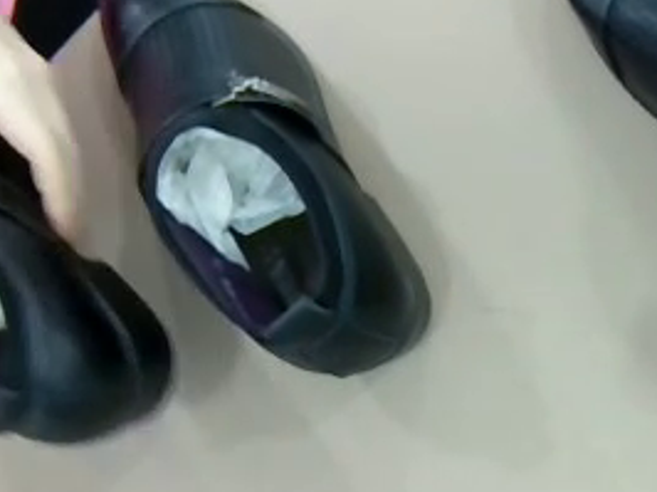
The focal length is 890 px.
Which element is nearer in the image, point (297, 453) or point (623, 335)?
point (623, 335)

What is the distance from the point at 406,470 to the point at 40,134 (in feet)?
0.77

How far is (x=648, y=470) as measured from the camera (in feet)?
1.24

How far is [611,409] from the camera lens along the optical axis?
0.39m

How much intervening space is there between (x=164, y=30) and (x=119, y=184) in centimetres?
10.4

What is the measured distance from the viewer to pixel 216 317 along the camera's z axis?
1.581ft

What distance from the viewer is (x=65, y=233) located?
0.41m

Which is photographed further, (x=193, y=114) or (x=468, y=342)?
(x=468, y=342)

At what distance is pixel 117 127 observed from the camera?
20.62 inches

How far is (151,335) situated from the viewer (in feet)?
1.39

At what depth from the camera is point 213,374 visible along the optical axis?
47.9 centimetres

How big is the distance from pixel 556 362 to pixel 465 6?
0.603ft

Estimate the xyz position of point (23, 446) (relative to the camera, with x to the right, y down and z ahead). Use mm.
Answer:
(-195, 120, 535)

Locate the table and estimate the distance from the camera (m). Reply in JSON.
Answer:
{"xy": [537, 443], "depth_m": 0.403}

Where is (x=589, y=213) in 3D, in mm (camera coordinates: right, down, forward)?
(120, -16, 403)

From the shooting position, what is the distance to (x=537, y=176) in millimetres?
416

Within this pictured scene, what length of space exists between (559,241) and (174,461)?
241 millimetres

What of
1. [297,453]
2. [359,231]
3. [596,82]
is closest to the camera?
[359,231]
